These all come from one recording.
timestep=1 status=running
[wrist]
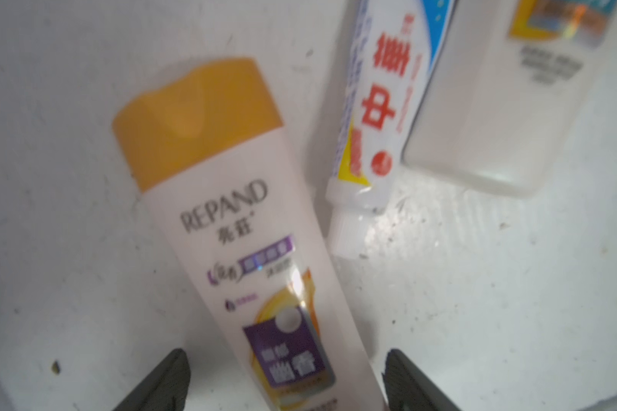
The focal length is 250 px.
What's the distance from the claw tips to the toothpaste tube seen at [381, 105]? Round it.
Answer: 3 inches in a straight line.
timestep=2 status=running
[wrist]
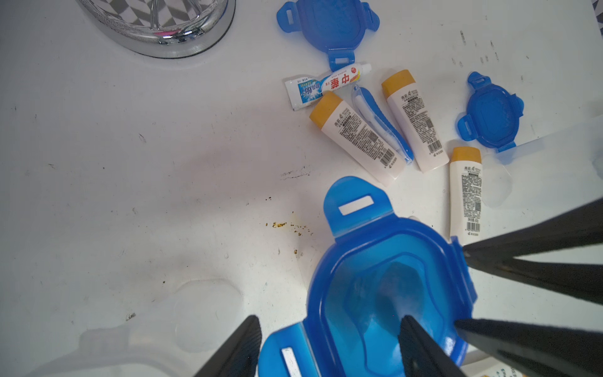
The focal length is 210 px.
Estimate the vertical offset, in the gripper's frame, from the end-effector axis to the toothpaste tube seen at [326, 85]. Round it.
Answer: That's 4 inches up, gripper frame.
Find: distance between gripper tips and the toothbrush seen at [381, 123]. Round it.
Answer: I'd put it at 9 inches.
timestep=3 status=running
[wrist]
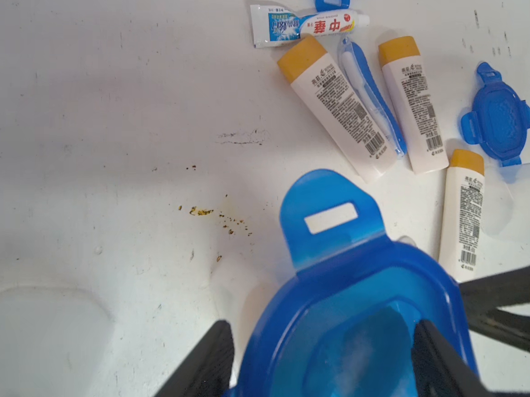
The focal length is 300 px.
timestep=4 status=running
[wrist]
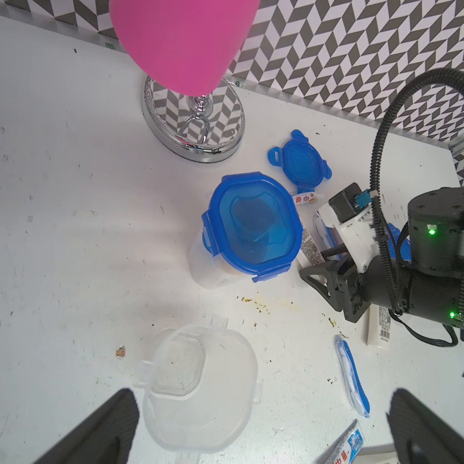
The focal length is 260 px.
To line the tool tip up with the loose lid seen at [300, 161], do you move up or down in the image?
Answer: It has to go up to point at the loose lid seen at [300, 161].
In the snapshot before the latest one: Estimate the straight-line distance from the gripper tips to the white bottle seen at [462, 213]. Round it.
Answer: The gap is 9 inches.
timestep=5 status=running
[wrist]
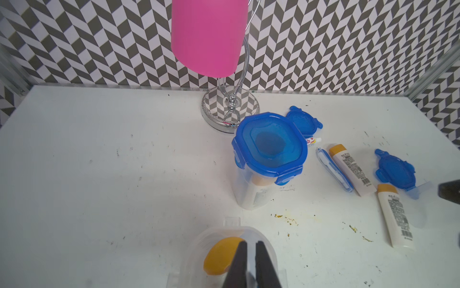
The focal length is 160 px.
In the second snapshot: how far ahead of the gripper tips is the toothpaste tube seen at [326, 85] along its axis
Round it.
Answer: Approx. 8 inches.
